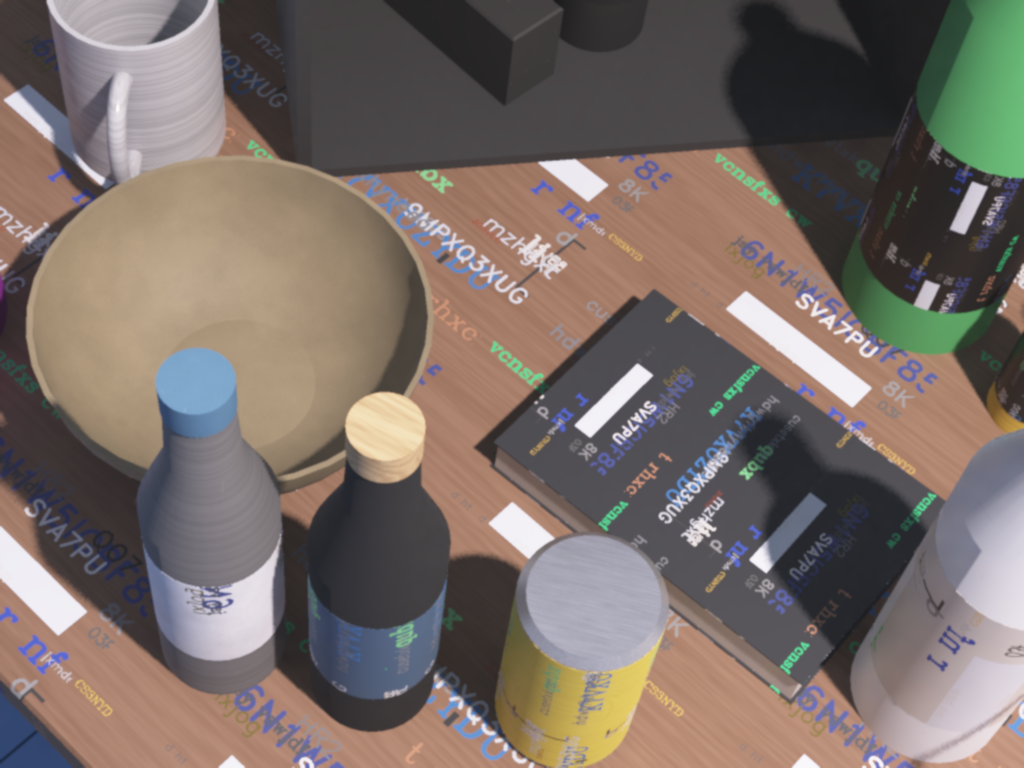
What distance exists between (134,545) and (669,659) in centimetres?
27.1

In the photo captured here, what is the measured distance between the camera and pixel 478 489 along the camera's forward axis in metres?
0.943

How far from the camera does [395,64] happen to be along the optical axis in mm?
1083

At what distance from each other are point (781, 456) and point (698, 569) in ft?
0.267

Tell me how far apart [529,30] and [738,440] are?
10.51 inches

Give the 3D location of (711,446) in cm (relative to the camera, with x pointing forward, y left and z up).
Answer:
(94.0, -10.2, -3.2)

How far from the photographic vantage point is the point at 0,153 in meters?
1.033

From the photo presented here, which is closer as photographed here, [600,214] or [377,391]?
[377,391]

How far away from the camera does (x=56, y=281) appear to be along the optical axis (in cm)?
92.2

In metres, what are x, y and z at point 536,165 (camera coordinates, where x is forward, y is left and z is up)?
(1.061, -0.014, 0.127)

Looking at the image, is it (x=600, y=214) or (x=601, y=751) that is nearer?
(x=601, y=751)

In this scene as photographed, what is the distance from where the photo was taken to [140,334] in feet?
3.164

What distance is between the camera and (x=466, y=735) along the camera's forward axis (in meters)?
0.870

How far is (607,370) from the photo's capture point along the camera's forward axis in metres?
0.959

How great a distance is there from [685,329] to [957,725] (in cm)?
25.6

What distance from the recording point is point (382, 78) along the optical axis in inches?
42.39

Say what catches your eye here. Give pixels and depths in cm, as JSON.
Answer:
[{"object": "bottle", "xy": [377, 573], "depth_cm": 74.0}, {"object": "bowl", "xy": [237, 292], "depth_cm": 98.6}]
